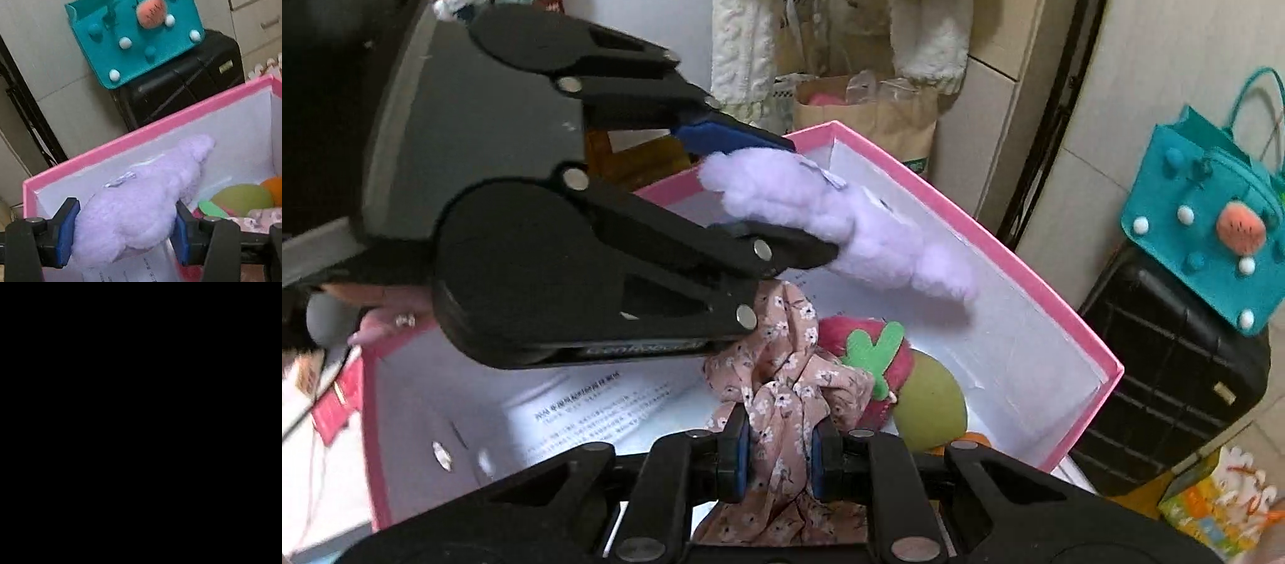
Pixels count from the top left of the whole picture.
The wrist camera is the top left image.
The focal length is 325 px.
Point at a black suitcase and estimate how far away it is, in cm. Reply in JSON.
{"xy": [186, 82], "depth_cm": 78.2}
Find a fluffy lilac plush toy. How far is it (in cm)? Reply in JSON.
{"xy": [142, 205], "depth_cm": 12.6}
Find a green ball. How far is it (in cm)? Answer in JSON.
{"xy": [242, 197], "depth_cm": 22.8}
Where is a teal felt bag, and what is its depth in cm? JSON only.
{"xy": [138, 30], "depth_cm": 71.9}
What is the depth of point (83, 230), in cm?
12.6
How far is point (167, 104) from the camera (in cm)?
79.1
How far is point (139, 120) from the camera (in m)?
0.793
